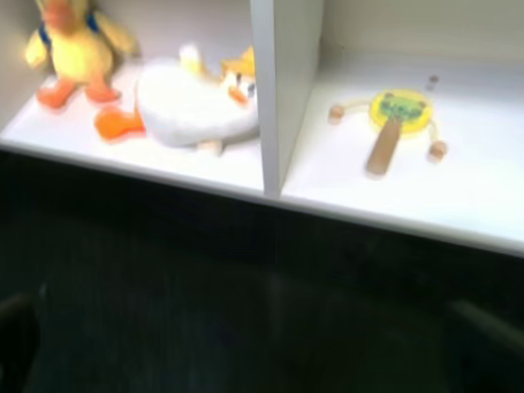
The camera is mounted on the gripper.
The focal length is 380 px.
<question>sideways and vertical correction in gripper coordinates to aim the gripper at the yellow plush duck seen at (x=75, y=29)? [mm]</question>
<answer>It's 156 mm to the left and 35 mm up in the gripper's frame.</answer>
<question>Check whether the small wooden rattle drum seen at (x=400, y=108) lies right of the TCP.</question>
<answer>Yes.</answer>
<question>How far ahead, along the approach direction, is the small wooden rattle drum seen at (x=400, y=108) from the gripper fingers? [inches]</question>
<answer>Roughly 10.3 in.</answer>
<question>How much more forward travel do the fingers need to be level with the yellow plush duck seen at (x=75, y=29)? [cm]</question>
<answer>I'd say 34.9 cm.</answer>
